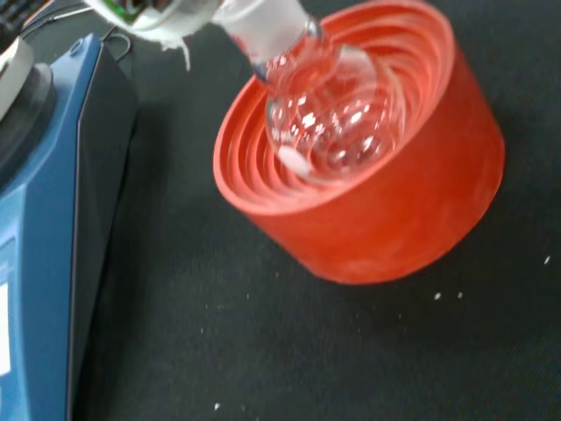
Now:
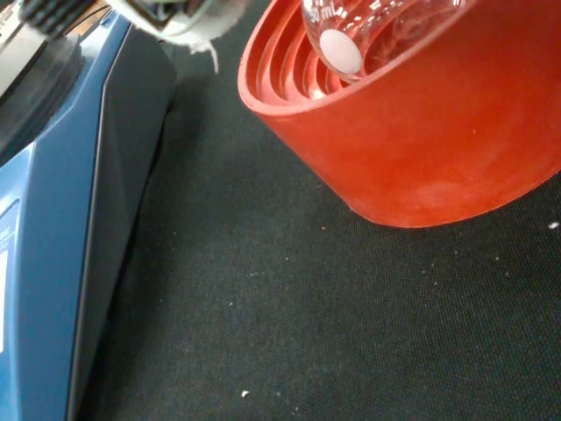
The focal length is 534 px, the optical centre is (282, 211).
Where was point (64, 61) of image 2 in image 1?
[41, 100]
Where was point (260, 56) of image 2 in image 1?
[230, 141]
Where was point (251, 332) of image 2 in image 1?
[219, 357]
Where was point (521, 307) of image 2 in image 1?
[413, 354]
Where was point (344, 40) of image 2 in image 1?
[298, 154]
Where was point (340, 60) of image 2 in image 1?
[294, 167]
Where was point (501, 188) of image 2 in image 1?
[405, 265]
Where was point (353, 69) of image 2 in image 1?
[303, 173]
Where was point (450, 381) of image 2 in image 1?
[364, 404]
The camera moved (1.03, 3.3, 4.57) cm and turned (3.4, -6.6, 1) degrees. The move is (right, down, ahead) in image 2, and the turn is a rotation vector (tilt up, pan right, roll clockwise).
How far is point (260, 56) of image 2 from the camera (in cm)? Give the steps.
Match in image 1: (230, 141)
Lens distortion: small
With the camera's turn undone = (230, 141) rotated by (-3.4, 6.6, -1) degrees = (291, 174)
Parallax in y = 174 - 56 = 118 px
Pixels from centre = 174 - 211 = -37 px
Depth = (focal length * move down - pixels from centre * move ahead) / parallax = (534 * 3.3 - (-37) * 4.57) / 118 = (1762.2 - (-169.09)) / 118 = 1931.29 / 118 = 16.4 cm
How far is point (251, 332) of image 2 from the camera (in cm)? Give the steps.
Match in image 1: (219, 357)
Lens distortion: small
With the camera's turn undone = (219, 357) rotated by (-3.4, 6.6, -1) degrees = (283, 391)
Parallax in y = 391 - 332 = 59 px
Pixels from centre = 391 - 211 = 180 px
Depth = (focal length * move down - pixels from centre * move ahead) / parallax = (534 * 3.3 - 180 * 4.57) / 59 = (1762.2 - 822.6) / 59 = 939.6 / 59 = 15.9 cm
